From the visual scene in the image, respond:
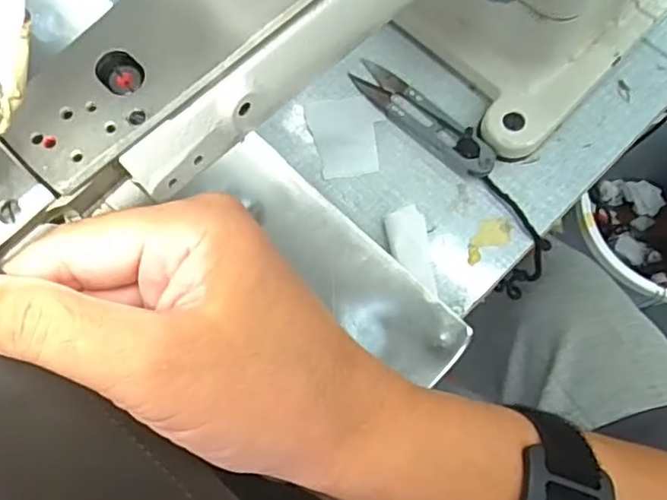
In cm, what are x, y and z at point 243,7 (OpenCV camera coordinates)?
(-3.0, -8.0, 20.0)

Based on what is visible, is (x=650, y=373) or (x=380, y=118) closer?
(x=380, y=118)

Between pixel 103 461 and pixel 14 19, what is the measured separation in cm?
12.5

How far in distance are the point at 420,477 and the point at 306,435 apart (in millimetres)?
40

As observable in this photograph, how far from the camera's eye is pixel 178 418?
6.27 inches

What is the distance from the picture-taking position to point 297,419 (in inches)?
6.64

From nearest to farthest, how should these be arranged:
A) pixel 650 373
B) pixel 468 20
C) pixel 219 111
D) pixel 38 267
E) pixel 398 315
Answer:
1. pixel 38 267
2. pixel 219 111
3. pixel 398 315
4. pixel 468 20
5. pixel 650 373

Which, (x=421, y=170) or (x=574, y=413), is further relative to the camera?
(x=574, y=413)

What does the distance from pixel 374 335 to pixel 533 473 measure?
0.423 feet

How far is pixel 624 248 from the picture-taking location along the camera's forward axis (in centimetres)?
97.3

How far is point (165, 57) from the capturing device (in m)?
0.197

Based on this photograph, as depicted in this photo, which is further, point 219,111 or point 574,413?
point 574,413

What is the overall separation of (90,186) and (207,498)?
0.342ft

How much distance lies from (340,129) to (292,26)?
156mm

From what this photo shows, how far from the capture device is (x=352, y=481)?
0.179 m

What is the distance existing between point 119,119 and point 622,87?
298mm

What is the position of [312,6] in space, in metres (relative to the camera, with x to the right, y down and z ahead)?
(-0.007, -0.082, 0.205)

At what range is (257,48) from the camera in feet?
0.658

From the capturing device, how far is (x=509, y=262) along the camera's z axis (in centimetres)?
33.7

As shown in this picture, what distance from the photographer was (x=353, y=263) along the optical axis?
318 millimetres

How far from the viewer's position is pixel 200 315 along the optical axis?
0.166 metres

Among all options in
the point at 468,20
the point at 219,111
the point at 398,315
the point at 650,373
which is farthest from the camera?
the point at 650,373

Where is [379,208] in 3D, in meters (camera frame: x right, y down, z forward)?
(0.027, -0.024, 0.349)
